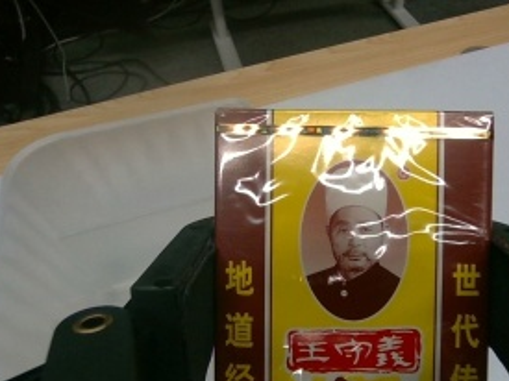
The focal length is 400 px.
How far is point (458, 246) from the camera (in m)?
0.077
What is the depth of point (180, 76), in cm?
138.6
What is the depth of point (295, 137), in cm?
7.7
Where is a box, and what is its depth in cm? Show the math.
Pixel: (352, 191)
Edge pixels: (219, 276), (485, 276)
Size in the image = 485 - 219 = 266 px
True size ≈ 5.1 cm
Distance from the camera = focal length × true size / size in the image = 400 × 5.1 / 266 = 7.7 cm
